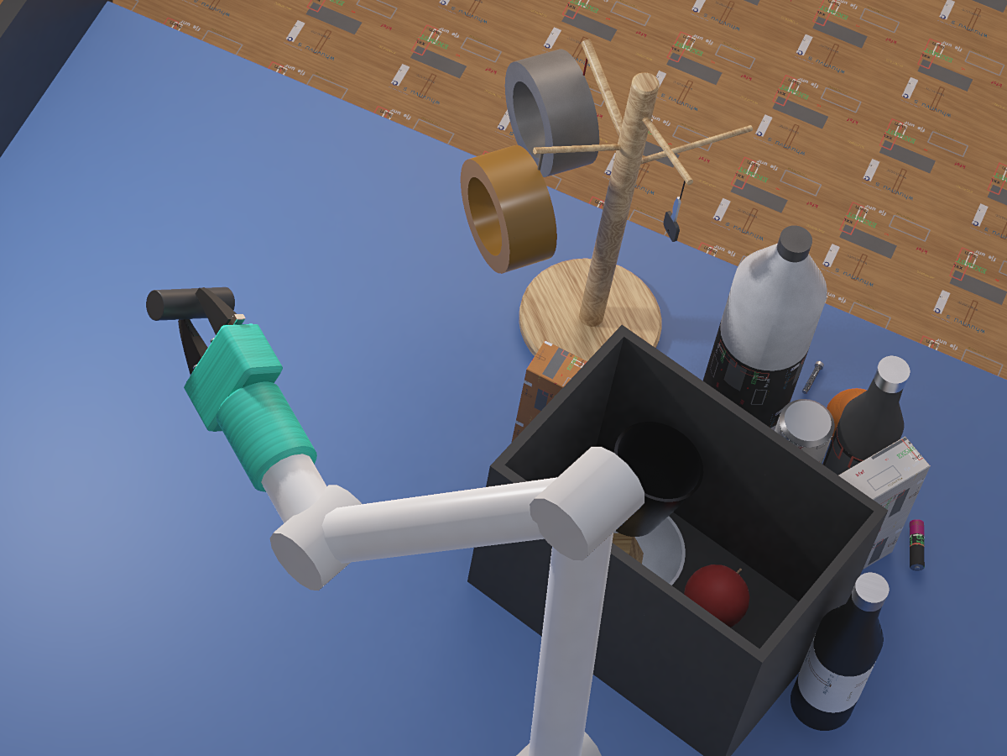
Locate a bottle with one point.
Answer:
(841, 657)

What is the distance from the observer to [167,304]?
2.53 meters

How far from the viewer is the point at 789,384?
2.86 metres

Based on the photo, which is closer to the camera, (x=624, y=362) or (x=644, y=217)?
(x=624, y=362)

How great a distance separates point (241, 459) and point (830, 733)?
671 millimetres

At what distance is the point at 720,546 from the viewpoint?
288.6 cm

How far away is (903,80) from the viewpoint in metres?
4.22

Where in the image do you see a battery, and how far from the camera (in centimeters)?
[916, 545], 289.6 centimeters

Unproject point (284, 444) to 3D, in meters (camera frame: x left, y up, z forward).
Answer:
(0.181, -0.055, 2.452)

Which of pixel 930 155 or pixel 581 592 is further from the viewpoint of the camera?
pixel 930 155

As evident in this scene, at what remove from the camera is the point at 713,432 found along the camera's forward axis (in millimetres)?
2754

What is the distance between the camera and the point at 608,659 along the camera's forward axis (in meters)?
2.76

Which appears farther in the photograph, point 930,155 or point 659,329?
point 930,155

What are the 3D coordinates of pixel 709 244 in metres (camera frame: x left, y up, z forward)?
(-0.279, 0.182, 4.035)

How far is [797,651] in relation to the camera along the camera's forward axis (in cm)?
272.7

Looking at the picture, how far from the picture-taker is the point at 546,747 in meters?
2.54

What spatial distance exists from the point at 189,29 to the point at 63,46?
3.469 feet

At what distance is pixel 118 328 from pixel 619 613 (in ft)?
2.01

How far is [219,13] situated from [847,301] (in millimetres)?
962
